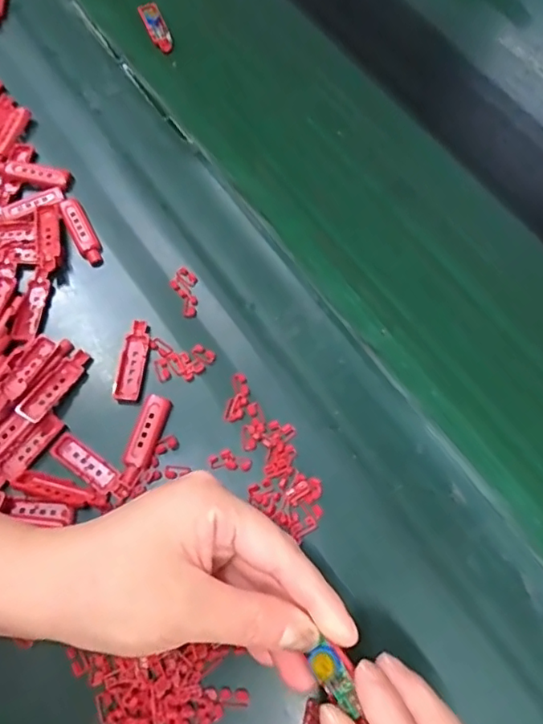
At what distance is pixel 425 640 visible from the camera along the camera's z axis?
1.023ft

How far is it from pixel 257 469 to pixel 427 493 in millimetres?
100

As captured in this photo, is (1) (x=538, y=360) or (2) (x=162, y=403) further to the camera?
(1) (x=538, y=360)

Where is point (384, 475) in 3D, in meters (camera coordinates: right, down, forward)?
(0.066, 0.067, 0.331)

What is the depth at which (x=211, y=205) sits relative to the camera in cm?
39.5

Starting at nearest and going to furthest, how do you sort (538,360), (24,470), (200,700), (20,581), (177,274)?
1. (20,581)
2. (200,700)
3. (24,470)
4. (177,274)
5. (538,360)

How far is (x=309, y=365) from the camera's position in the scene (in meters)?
0.358

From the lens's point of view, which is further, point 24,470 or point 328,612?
point 24,470

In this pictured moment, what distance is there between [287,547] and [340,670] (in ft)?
0.169

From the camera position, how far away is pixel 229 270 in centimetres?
38.3

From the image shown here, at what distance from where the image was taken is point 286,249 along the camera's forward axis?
1.282 ft

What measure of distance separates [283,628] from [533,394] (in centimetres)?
27.0

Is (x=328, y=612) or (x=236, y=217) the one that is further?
(x=236, y=217)

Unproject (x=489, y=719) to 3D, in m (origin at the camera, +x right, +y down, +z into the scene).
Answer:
(0.113, 0.185, 0.290)

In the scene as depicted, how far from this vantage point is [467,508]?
12.74 inches

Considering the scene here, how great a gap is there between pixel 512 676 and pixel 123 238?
0.355 meters

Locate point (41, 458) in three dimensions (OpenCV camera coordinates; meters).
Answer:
(-0.138, 0.058, 0.338)

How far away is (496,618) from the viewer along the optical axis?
304 mm

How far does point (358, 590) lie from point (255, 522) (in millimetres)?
132

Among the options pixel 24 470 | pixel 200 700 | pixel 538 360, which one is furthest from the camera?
pixel 538 360

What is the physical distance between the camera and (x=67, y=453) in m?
0.338

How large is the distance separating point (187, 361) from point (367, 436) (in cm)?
12.2

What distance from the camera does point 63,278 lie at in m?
0.390
